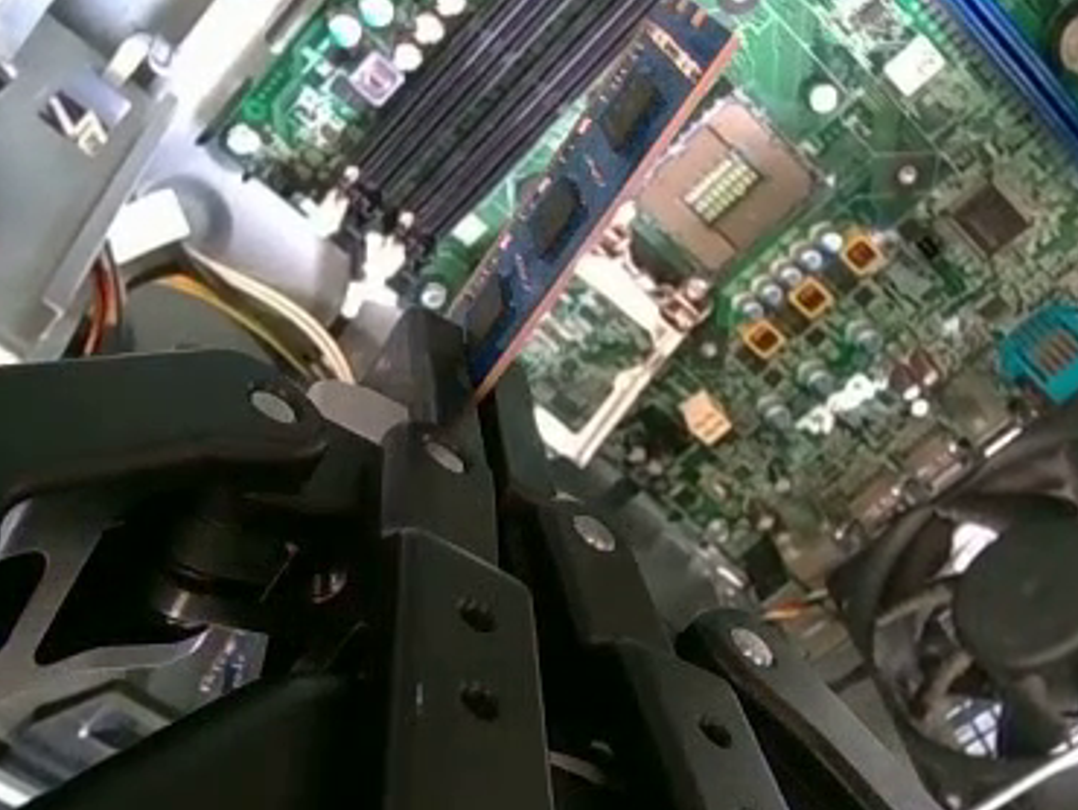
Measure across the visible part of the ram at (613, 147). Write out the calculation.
Real size ≈ 4.7 cm
Edges: (470, 362), (698, 20)
Size in the image = √((698 - 470)² + (362 - 20)²) = 411 px
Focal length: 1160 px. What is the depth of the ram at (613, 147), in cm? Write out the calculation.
Depth = focal length × real size / size in the image = 1160 × 4.7 / 411 = 13.3 cm
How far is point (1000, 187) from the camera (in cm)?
33.2
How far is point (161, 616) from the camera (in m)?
0.107
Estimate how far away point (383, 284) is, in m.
0.327
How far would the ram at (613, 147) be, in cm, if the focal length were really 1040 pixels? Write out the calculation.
Depth = focal length × real size / size in the image = 1040 × 4.7 / 411 = 11.9 cm
